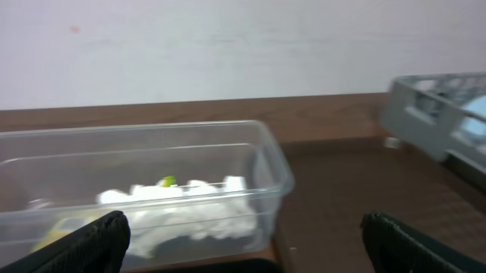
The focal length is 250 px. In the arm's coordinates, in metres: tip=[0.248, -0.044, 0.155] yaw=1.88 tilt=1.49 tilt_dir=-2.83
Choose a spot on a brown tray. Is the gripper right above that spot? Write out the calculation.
Brown tray: pixel (360, 177)
Where the gripper would land: below the image
Error right in the image: about 0.186 m
Error up in the image: about 0.229 m
Image right, in the arm's axes = (cos(yaw), sin(yaw)) = (cos(1.88), sin(1.88)) = (-0.304, 0.953)
Image up, in the arm's axes = (-sin(yaw), cos(yaw)) = (-0.953, -0.304)
Move = error right * image right + error up * image up = 0.186 * (-0.304, 0.953) + 0.229 * (-0.953, -0.304) = (-0.275, 0.108) m
New position = tip + move = (0.248, -0.044) + (-0.275, 0.108) = (-0.027, 0.064) m
Distance to move = sqrt((-0.275)^2 + 0.108^2) = 0.295 m
Lined up (within 0.02 m)? 0.295 >= 0.02, so no
